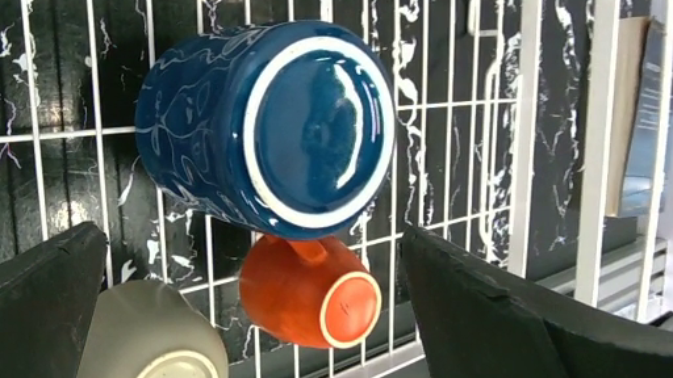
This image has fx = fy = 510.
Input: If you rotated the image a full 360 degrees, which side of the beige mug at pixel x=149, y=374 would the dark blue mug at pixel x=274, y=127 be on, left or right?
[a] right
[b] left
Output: [a] right
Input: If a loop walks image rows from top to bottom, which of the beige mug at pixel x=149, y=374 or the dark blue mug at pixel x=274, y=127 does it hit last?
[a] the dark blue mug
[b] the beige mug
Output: [b] the beige mug
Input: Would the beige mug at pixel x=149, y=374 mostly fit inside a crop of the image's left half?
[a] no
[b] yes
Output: [b] yes
